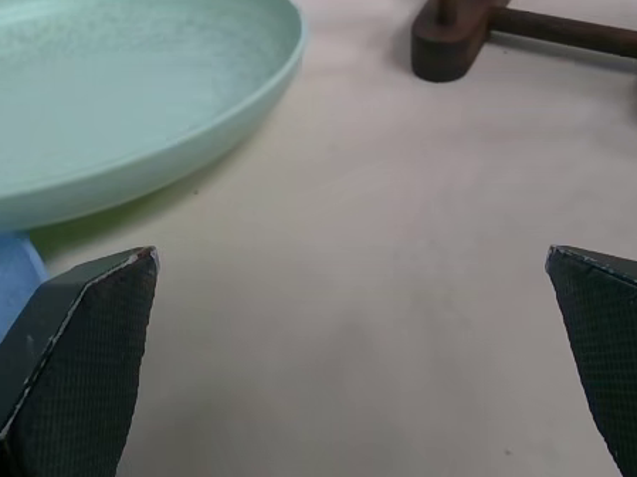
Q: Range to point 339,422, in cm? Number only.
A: 13.9
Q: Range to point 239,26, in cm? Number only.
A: 25.0
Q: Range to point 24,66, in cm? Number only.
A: 25.8
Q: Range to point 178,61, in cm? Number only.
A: 24.5
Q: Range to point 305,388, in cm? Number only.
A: 14.6
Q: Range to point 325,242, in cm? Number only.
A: 17.7
